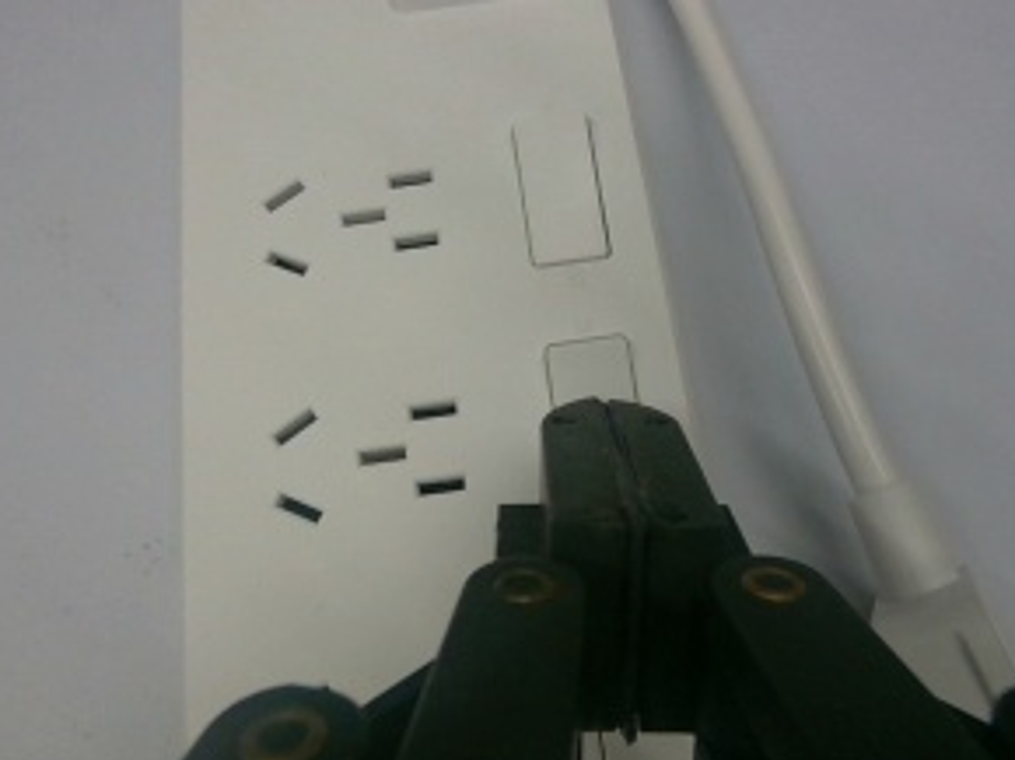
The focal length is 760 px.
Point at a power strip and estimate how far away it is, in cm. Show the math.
Location: (428, 295)
Edges: (183, 365), (677, 365)
Apparent size = 677 − 183 = 494 px
Real size ≈ 8.4 cm
Distance from the camera = focal length × real size / apparent size = 760 × 8.4 / 494 = 12.9 cm
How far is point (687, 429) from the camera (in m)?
0.12
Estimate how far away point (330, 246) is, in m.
0.14
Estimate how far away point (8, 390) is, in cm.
15.9
